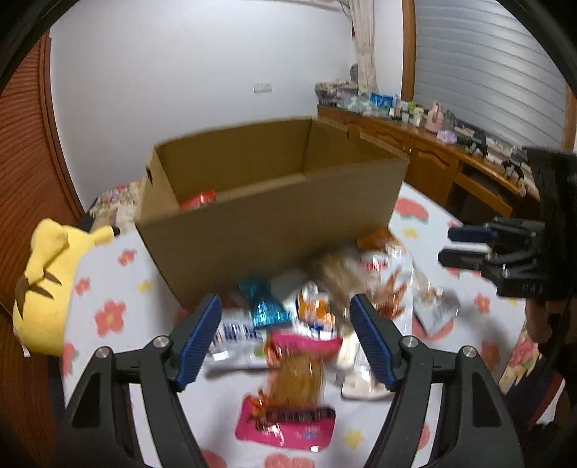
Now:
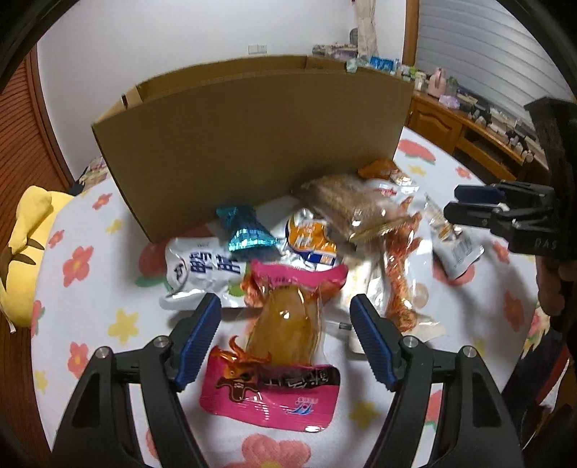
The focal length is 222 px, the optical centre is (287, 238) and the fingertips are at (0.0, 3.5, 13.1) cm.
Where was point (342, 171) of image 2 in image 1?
[343, 243]
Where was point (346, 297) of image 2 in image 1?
[341, 358]
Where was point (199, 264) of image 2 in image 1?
[231, 334]
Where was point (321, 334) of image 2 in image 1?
[322, 385]
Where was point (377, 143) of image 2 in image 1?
[375, 216]
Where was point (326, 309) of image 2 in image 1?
[326, 367]
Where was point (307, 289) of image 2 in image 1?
[313, 355]
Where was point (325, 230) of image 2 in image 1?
[327, 305]
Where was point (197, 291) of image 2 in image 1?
[230, 353]
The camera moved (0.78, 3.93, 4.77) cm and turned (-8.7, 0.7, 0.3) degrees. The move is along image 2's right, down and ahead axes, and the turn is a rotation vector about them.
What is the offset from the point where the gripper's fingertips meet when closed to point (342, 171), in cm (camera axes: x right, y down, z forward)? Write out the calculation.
In image 1: (343, 243)
Lens distortion: too large to triangulate
Estimated depth: about 23.2 cm
Right of the camera: about 6.1 cm
Down from the camera: about -7.5 cm
From the fingertips = (right, down, depth) - fingertips = (6.1, -7.5, 23.2) - (0.0, 3.5, 13.1) = (6.1, -11.0, 10.1) cm
Between the fingers? no
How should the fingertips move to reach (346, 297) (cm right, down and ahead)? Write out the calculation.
In image 1: (341, 358)
Lens distortion: too large to triangulate
Estimated depth: about 13.3 cm
Right of the camera: about 3.7 cm
Down from the camera: about 3.7 cm
From the fingertips = (right, down, depth) - fingertips = (3.7, 3.7, 13.3) - (0.0, 3.5, 13.1) = (3.7, 0.2, 0.2) cm
Between the fingers? maybe
